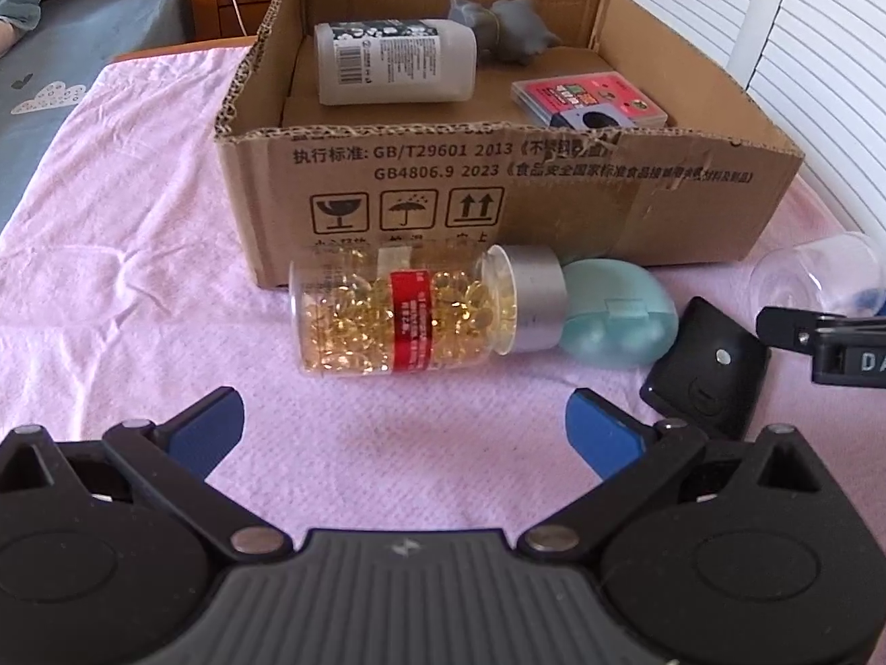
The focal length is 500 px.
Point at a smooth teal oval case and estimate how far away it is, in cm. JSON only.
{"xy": [621, 321], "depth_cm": 17.7}
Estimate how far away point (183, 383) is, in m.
0.172
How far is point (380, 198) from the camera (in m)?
0.169
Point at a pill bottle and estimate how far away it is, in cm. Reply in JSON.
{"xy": [423, 305], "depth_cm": 15.4}
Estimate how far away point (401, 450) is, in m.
0.162
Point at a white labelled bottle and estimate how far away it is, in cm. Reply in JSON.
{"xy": [390, 59], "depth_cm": 23.6}
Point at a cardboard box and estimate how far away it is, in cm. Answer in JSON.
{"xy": [311, 174], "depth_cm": 15.8}
